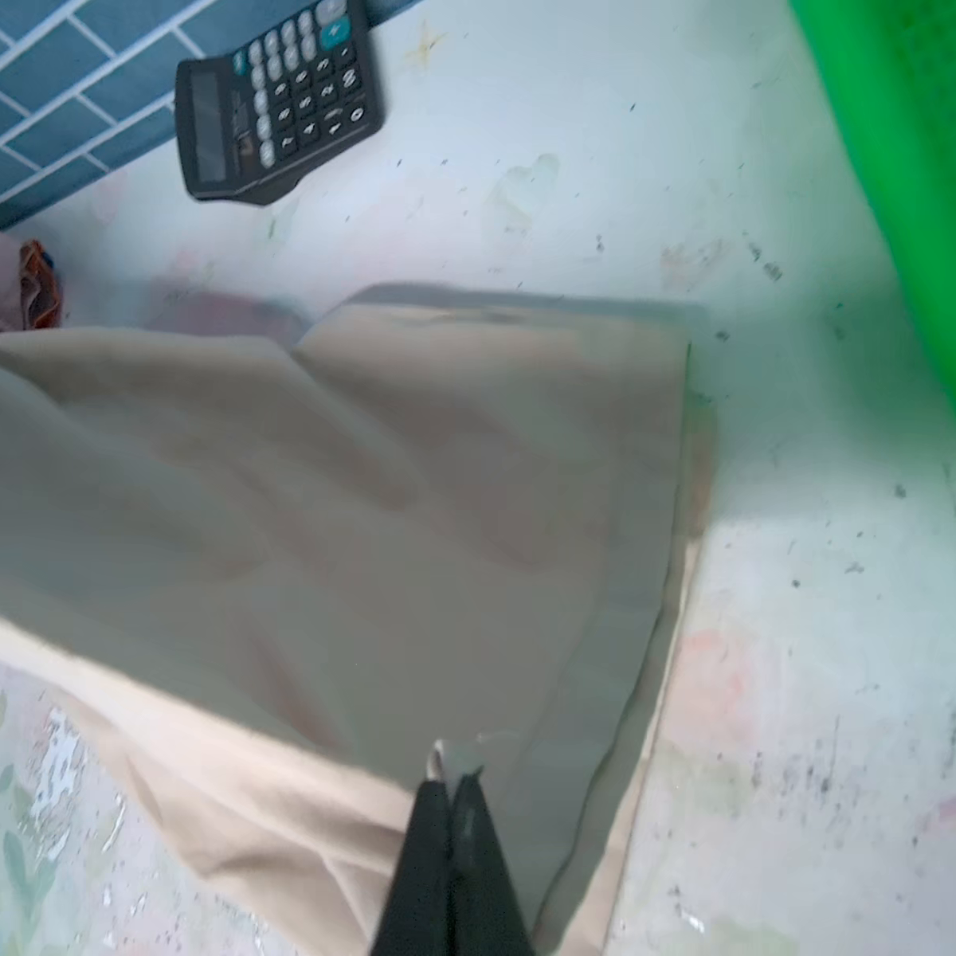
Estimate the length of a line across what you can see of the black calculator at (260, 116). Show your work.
True span ≈ 14.7 cm
Edge pixels: (179, 153), (374, 66)
Span in the image = √((374 − 179)² + (153 − 66)²) = 214 px
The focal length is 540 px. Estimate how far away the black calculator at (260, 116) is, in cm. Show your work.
Depth = focal length × true span ÷ span in the image = 540 × 14.7 ÷ 214 = 37.1 cm
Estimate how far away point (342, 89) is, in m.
0.35
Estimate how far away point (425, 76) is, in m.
0.34
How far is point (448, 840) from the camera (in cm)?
7.8
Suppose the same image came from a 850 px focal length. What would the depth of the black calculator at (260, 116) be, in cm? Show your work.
Depth = focal length × true span ÷ span in the image = 850 × 14.7 ÷ 214 = 58.4 cm
